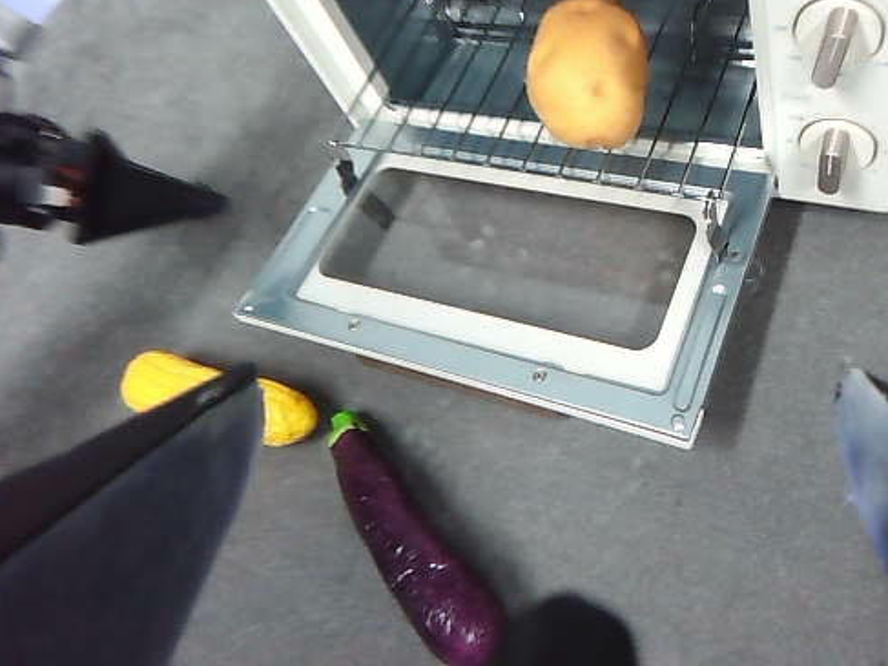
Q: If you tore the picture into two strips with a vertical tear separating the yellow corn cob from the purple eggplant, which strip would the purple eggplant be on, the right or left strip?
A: right
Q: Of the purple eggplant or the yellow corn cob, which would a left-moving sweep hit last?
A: the yellow corn cob
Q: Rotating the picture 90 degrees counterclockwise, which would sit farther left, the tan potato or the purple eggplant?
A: the tan potato
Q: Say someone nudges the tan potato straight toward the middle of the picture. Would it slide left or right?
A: left
